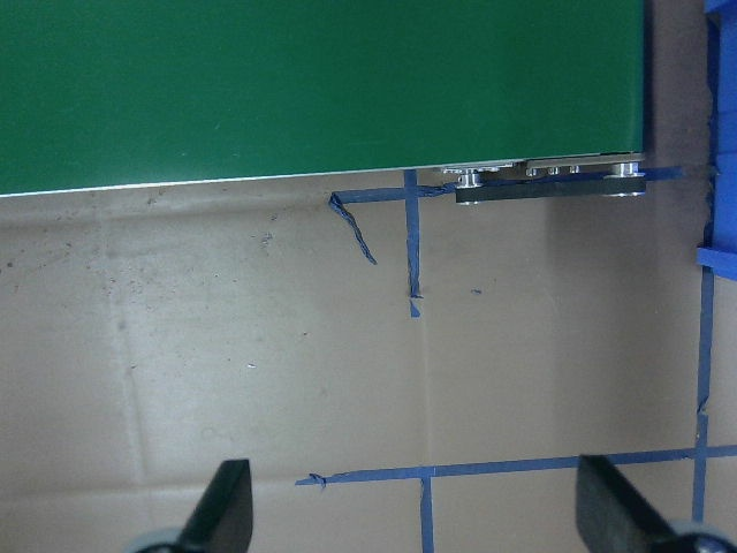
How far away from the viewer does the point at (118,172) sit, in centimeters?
around 35.4 cm
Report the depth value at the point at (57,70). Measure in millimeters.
around 347 mm
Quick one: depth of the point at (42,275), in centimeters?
around 43.7 cm
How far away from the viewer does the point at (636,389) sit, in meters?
around 0.451 m
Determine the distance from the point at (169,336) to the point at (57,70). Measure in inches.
around 8.4 in
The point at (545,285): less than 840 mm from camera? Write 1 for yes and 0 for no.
1
